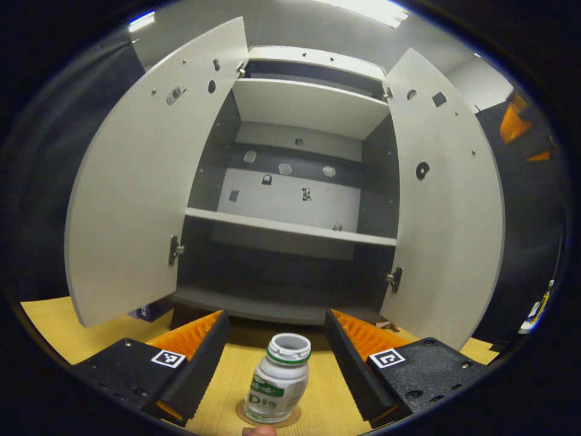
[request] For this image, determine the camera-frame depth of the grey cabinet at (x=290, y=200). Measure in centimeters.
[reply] 64.1 centimetres
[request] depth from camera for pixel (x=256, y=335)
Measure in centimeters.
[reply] 43.9 centimetres
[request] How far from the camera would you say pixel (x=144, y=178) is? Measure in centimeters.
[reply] 20.2 centimetres
